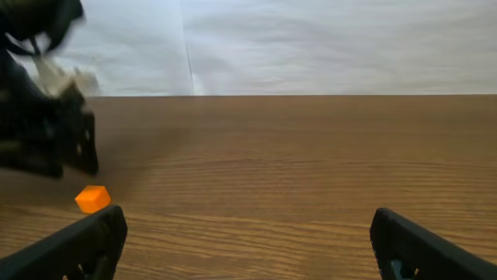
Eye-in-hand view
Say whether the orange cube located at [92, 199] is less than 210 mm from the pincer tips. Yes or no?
no
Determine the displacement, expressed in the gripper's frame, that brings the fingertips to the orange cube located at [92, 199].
202 mm left, 143 mm down, 173 mm forward
